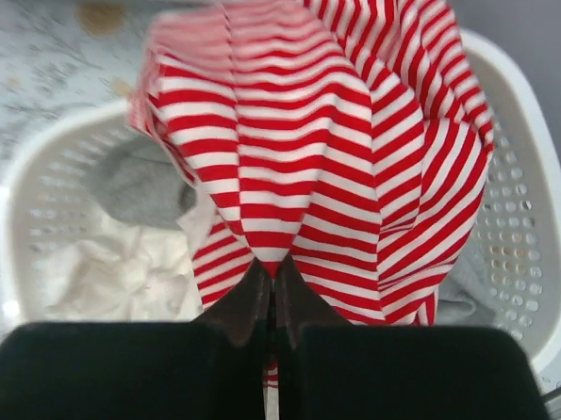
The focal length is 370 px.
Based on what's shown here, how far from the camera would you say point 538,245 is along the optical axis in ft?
0.833

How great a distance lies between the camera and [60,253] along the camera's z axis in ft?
0.847

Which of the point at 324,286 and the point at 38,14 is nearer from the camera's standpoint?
the point at 324,286

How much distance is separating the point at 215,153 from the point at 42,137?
173 millimetres

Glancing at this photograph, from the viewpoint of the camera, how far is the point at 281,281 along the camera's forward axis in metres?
0.107

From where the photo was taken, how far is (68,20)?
1.088 feet

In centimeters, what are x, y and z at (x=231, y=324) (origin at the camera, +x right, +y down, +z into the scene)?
(-1.0, 2.4, 7.6)

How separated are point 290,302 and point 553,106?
33.4 cm

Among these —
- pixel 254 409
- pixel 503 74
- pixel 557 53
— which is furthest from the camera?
pixel 557 53

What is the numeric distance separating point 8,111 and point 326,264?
34.3 cm

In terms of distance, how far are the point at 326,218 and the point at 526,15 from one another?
28.9 centimetres

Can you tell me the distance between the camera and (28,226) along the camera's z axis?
0.787 feet

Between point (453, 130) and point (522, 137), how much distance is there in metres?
0.134

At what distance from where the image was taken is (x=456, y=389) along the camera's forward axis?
0.099 feet

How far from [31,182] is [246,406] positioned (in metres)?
0.242

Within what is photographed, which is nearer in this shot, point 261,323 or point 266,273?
point 261,323

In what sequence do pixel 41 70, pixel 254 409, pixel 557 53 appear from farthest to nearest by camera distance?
pixel 41 70 → pixel 557 53 → pixel 254 409

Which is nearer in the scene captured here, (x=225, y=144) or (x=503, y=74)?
(x=225, y=144)

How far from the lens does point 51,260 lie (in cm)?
25.1

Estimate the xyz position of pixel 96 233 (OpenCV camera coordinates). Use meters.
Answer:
(-0.143, 0.018, 0.285)

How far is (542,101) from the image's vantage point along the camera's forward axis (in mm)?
316

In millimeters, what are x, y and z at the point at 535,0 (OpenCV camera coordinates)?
(195, -161, 283)

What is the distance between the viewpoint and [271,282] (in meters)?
0.109
